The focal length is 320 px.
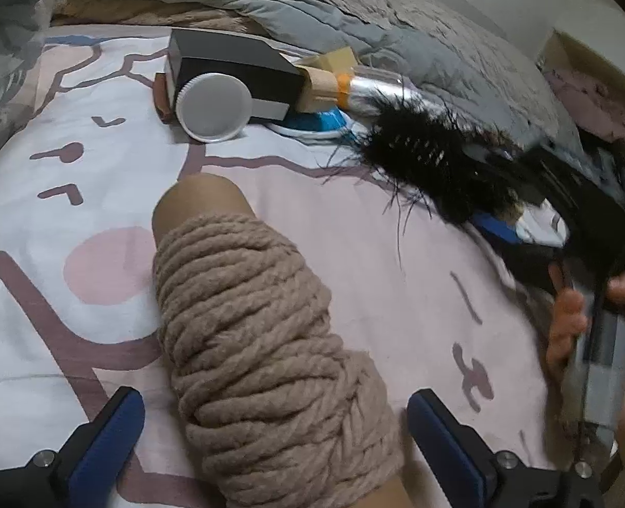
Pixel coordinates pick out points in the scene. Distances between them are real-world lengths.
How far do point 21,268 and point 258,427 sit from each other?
0.125 meters

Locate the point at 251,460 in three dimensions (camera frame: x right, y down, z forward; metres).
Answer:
(-0.013, 0.048, 0.062)

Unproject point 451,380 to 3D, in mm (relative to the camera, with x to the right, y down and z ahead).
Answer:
(68, 57, 132)

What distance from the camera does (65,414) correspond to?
0.070 m

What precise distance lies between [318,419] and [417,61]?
0.797 m

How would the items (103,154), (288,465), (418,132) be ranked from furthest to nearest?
(418,132), (103,154), (288,465)

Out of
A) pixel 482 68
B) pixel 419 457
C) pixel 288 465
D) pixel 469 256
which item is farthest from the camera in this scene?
pixel 482 68

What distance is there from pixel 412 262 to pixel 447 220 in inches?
3.20

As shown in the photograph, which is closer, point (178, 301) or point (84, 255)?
point (178, 301)

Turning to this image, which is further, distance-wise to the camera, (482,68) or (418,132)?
(482,68)

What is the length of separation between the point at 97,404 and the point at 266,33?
27.55 inches

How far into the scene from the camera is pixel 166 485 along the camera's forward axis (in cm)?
6.8

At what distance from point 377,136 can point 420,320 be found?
0.166 metres

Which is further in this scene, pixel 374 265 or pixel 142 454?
pixel 374 265

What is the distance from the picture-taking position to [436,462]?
78 mm

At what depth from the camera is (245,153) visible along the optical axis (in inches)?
7.84

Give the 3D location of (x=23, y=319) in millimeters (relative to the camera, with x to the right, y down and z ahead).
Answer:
(-111, 21, 83)

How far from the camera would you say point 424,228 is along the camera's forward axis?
0.216 meters

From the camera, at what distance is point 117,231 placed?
12.7cm

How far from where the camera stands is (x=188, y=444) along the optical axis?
0.081 meters

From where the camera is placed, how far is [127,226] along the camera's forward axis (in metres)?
0.131

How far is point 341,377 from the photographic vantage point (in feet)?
0.252

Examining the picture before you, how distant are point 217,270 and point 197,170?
115mm
